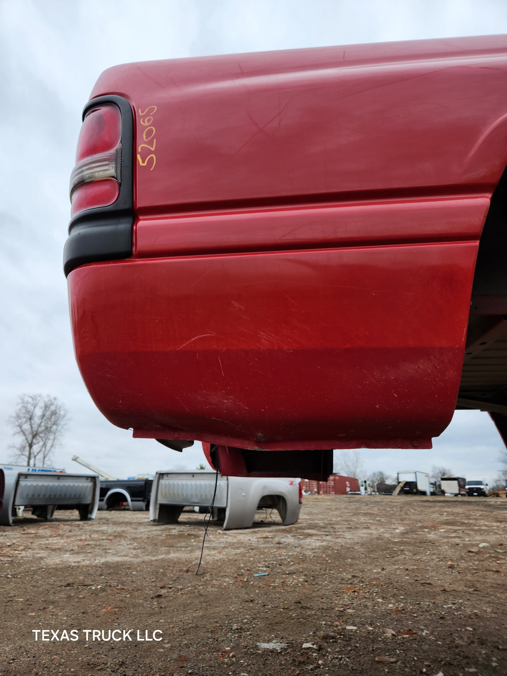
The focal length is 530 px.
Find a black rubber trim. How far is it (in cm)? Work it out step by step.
Location: (112, 218)
Edges: (93, 262), (125, 99)
Apparent span = sqrt((125 - 93)**2 + (262 - 99)**2) = 166 px
Real span ~ 45.3 cm
Depth = focal length * real span / apparent span = 530 * 45.3 / 166 = 144.6 cm
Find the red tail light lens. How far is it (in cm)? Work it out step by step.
Location: (97, 161)
Edges: (89, 208), (107, 105)
Apparent span = sqrt((107 - 89)**2 + (208 - 105)**2) = 105 px
Real span ~ 29.4 cm
Depth = focal length * real span / apparent span = 530 * 29.4 / 105 = 148.4 cm
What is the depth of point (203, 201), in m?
1.425
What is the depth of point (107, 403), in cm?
146.6
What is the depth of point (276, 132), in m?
1.427
